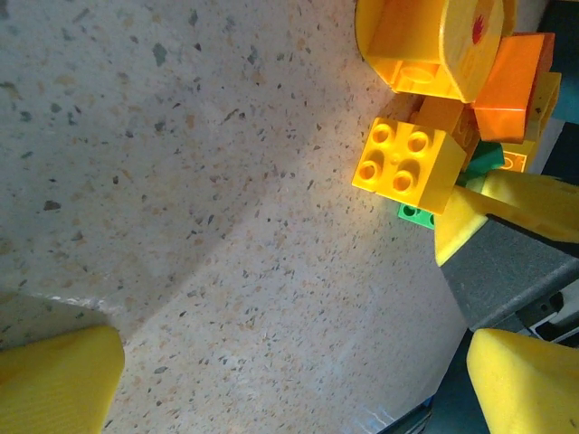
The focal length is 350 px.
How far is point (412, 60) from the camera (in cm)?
12.0
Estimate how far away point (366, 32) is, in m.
0.126
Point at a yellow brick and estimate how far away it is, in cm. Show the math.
Position in the image: (407, 167)
Endpoints: (397, 200), (424, 126)
Size in pixels = sqrt((424 - 397)^2 + (200 - 126)^2) = 79 px
Physical size ≈ 3.1 cm
Distance from the camera = focal length * physical size / size in pixels = 350 * 3.1 / 79 = 13.7 cm
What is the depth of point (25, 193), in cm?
6.8
